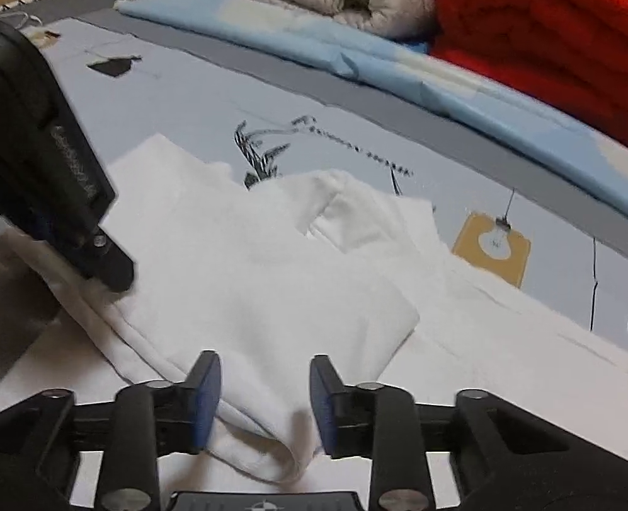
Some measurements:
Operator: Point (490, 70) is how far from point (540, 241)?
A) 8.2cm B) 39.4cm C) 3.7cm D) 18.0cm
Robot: B
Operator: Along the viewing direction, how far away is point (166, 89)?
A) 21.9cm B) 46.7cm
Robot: B
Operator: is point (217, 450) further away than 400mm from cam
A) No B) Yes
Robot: A
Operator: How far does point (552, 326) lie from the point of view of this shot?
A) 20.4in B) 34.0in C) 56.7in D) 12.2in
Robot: D
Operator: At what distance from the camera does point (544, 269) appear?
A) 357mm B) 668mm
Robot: A
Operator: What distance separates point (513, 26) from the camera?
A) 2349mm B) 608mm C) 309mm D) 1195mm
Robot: B
